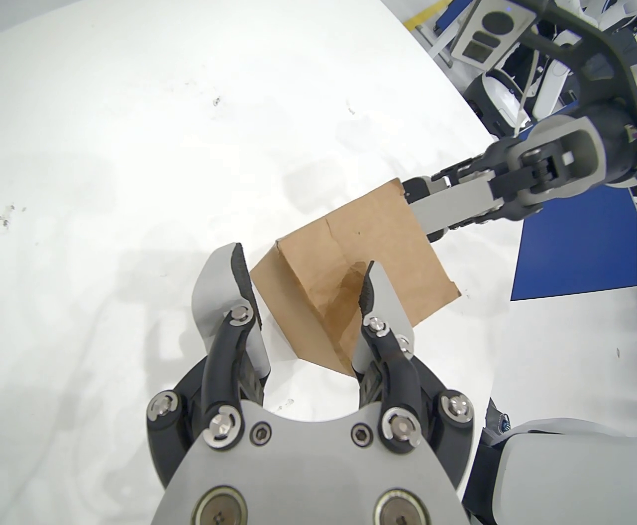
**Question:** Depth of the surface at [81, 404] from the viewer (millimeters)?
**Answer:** The camera is 125mm from the surface at [81, 404].

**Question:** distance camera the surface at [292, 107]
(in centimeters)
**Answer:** Around 24.6cm.

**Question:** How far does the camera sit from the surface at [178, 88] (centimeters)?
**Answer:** 19.4cm or so.

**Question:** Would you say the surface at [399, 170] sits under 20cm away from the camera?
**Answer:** no

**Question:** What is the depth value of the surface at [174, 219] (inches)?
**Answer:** 6.7in, roughly.

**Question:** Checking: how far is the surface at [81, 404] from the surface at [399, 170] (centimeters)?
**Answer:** It's about 36.5cm.

